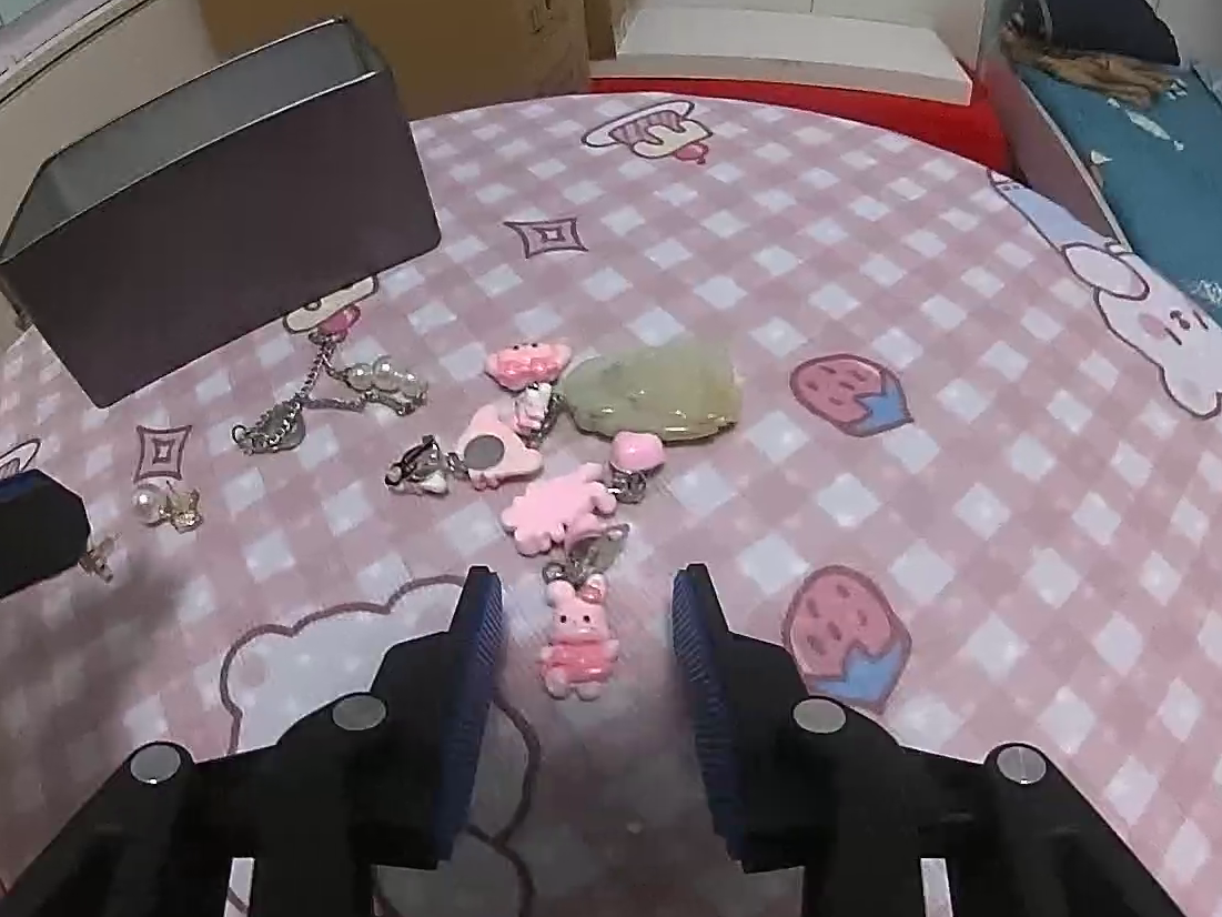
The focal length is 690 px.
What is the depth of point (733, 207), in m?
0.226
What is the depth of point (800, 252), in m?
0.208
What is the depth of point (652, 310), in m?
0.197
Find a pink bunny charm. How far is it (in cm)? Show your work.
Position in the image: (581, 650)
Opposite edges: (549, 635), (617, 640)
Size in pixels = √((617 − 549)² + (640 − 635)²) = 68 px
True size ≈ 1.4 cm
Depth = focal length × true size / size in pixels = 690 × 1.4 / 68 = 14.2 cm
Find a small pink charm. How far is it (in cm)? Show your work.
Position in the image: (568, 504)
Opposite edges: (506, 529), (608, 489)
Size in pixels = √((608 − 506)² + (529 − 489)²) = 110 px
True size ≈ 2.5 cm
Depth = focal length × true size / size in pixels = 690 × 2.5 / 110 = 15.7 cm
